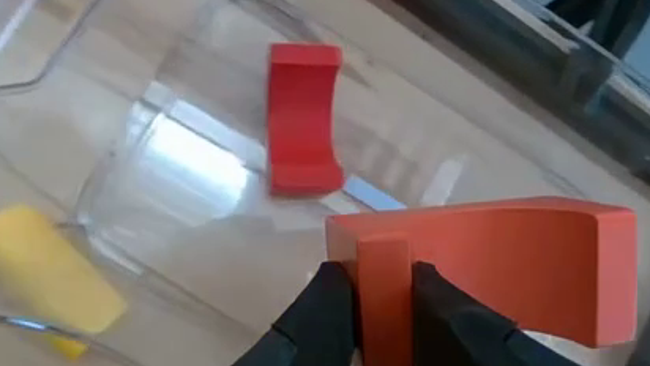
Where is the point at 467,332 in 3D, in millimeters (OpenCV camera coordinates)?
(21, 21, 72)

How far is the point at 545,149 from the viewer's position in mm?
264

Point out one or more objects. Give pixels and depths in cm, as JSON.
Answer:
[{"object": "red arch block", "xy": [305, 117], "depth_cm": 23.1}, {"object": "orange-red block", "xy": [496, 283], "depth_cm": 11.7}]

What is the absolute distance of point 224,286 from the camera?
232mm

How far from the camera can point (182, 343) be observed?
0.743ft

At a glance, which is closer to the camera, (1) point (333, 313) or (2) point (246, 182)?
(1) point (333, 313)

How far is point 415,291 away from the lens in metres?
0.091

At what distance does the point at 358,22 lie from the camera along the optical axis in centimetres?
25.5

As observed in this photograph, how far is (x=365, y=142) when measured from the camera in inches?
9.82

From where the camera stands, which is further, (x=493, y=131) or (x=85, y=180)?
(x=493, y=131)

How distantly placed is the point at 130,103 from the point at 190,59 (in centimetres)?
3.4

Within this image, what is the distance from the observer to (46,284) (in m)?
0.195

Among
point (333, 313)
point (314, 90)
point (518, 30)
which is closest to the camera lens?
point (333, 313)

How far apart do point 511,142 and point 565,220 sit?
0.503ft

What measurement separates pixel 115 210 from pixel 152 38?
0.266ft

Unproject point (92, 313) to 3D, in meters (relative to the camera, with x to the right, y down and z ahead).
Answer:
(-0.091, 0.051, 0.198)

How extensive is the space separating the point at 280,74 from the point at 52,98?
0.103 metres

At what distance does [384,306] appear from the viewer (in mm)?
92
